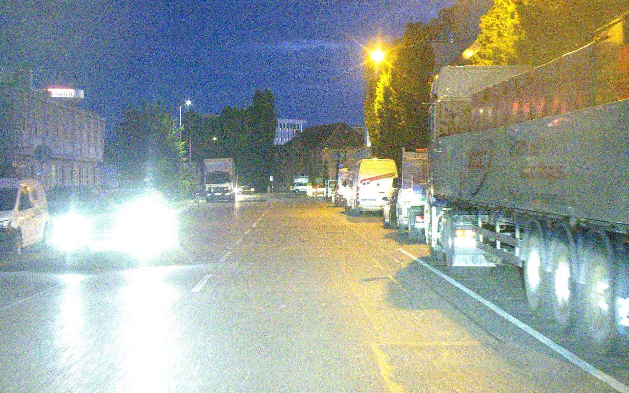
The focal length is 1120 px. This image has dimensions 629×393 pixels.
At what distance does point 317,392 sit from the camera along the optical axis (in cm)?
815

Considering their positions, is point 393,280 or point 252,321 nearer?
point 252,321

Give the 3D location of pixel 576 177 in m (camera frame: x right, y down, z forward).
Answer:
(2.56, -0.14, 10.87)

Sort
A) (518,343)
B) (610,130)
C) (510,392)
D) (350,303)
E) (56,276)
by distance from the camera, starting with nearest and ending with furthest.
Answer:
(510,392)
(610,130)
(518,343)
(350,303)
(56,276)

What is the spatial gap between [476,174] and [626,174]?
774 cm

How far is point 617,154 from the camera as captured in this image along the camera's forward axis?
943cm

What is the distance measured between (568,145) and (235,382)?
4.47m

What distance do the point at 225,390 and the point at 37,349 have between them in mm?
2830

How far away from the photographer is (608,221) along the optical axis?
9.74m

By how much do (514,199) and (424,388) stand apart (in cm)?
601

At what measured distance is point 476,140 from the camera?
17079mm

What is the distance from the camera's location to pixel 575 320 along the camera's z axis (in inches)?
434

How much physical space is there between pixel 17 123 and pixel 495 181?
50901mm

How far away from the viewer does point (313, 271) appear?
18470 millimetres

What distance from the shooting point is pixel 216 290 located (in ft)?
50.6

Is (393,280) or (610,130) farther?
(393,280)

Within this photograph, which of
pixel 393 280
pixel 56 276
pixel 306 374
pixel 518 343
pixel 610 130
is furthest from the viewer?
pixel 56 276

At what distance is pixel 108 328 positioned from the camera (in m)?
11.5

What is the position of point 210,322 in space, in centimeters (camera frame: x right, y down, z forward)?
(-108, 137, 1193)

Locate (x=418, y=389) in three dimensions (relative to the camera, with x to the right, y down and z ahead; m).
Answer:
(0.79, 1.46, 8.42)

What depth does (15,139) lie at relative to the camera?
62.4m

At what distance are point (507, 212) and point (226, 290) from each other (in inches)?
157

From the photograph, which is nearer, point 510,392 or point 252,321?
point 510,392
